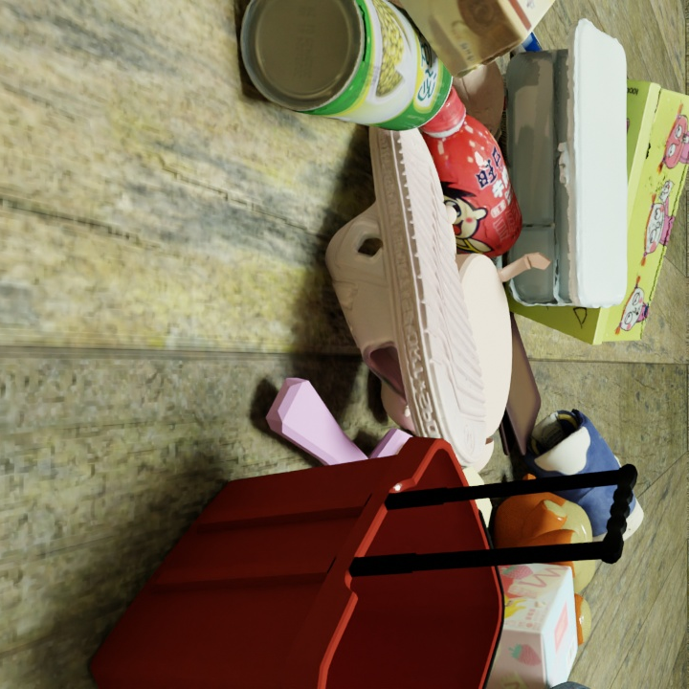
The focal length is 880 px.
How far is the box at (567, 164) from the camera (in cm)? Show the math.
Edges: (580, 19), (583, 308)
Physical size parallel to the image plane ≈ 22.5 cm
Size in pixels = sqrt((583 - 580)^2 + (308 - 19)^2) = 289 px
Distance = focal length * physical size / size in pixels = 880 * 22.5 / 289 = 68.5 cm
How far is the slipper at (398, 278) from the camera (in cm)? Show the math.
Edges: (395, 131), (462, 466)
Physical size parallel to the image plane ≈ 20.2 cm
Size in pixels = sqrt((462 - 395)^2 + (466 - 131)^2) = 342 px
Distance = focal length * physical size / size in pixels = 880 * 20.2 / 342 = 52.0 cm
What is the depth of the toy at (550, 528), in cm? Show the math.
Edges: (495, 509), (591, 622)
Physical size parallel to the image plane ≈ 12.9 cm
Size in pixels = sqrt((591 - 495)^2 + (622 - 509)^2) = 148 px
Distance = focal length * physical size / size in pixels = 880 * 12.9 / 148 = 76.7 cm
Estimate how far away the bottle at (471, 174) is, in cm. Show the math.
Edges: (451, 90), (501, 254)
Physical size parallel to the image plane ≈ 12.3 cm
Size in pixels = sqrt((501 - 451)^2 + (254 - 90)^2) = 171 px
Distance = focal length * physical size / size in pixels = 880 * 12.3 / 171 = 63.3 cm
